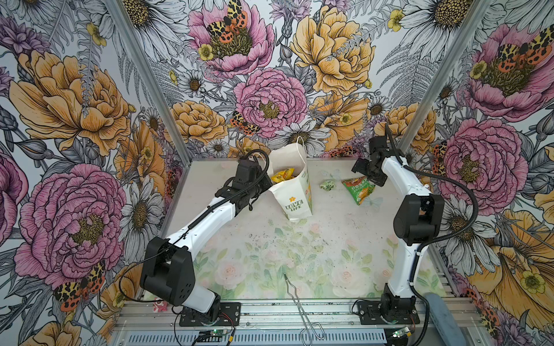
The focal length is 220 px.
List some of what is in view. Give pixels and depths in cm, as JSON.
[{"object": "metal wire tongs", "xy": [306, 336], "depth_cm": 71.9}, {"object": "aluminium front rail", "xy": [312, 323], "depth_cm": 74.2}]
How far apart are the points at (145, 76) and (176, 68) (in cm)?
12.1
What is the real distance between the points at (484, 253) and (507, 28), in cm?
70.8
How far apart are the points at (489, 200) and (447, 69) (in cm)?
52.7
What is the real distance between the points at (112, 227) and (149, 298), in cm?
29.2
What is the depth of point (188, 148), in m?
1.221
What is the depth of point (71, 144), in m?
0.585
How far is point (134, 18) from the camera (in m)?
0.762
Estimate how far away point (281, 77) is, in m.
0.925
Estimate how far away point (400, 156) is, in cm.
69.5
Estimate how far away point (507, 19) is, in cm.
65.7
